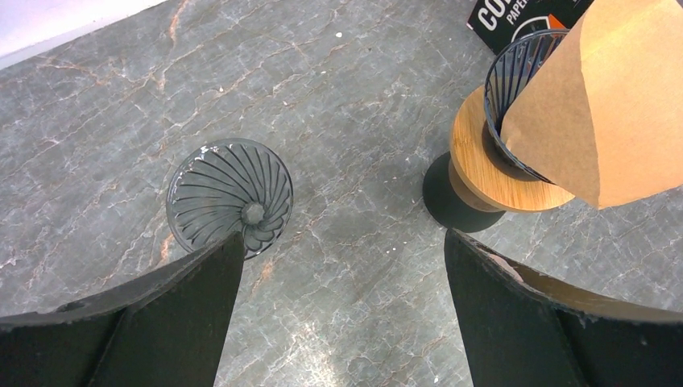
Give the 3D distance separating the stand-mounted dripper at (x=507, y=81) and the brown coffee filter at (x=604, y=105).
Approx. 3.2 inches

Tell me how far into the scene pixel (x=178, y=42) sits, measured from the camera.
Approx. 16.9 inches

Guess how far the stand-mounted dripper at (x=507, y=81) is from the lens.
Approx. 8.2 inches

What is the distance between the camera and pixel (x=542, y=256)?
Approx. 14.3 inches

